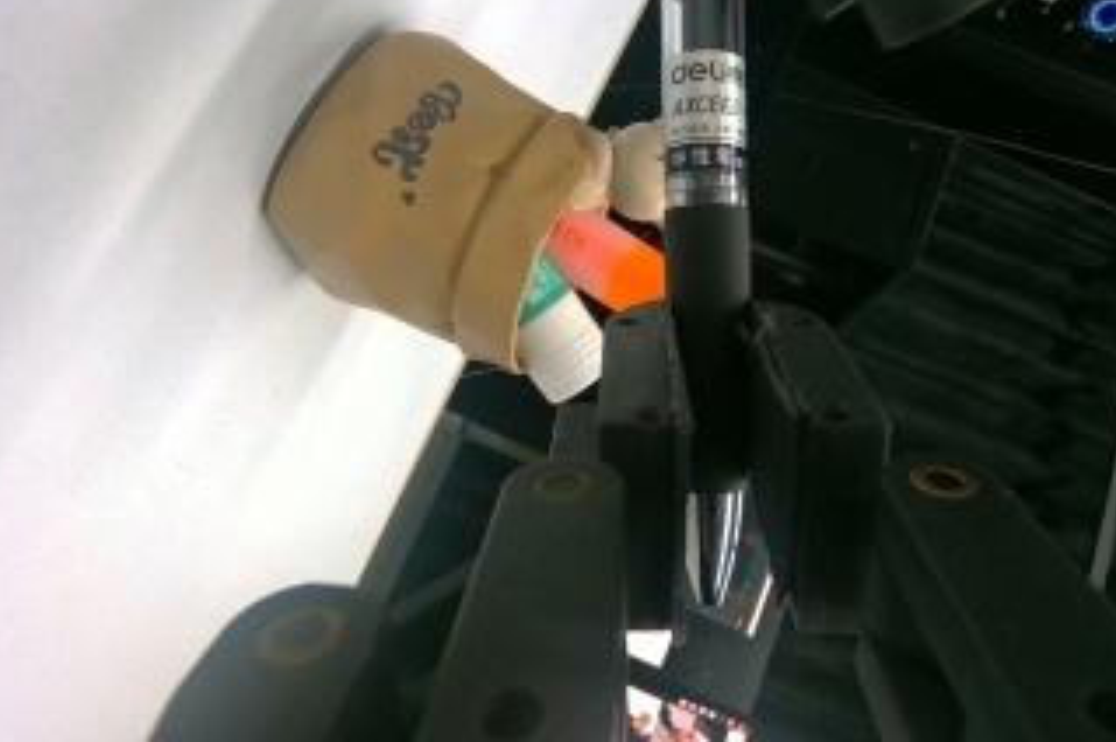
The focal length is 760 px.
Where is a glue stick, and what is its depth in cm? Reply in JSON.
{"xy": [610, 264], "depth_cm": 24.4}
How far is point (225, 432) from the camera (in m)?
0.230
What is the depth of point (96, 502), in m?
0.185
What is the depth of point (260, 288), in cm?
21.9
